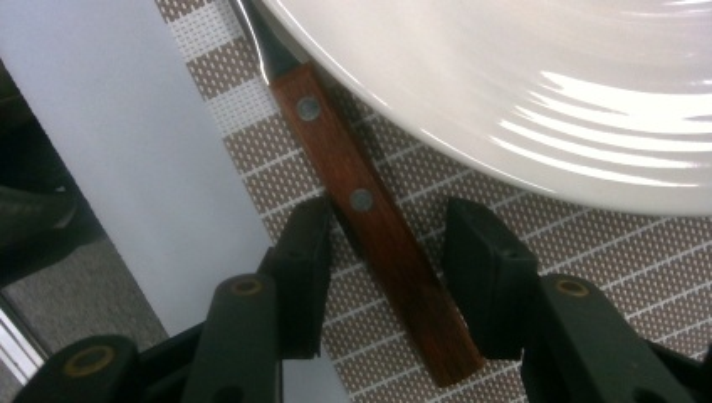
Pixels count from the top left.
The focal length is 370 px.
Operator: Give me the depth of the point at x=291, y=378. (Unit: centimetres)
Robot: 11.6
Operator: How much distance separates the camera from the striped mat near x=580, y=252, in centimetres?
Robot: 11.3
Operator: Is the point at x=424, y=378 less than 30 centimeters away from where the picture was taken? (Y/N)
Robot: Y
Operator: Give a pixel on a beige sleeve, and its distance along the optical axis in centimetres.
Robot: not in the image
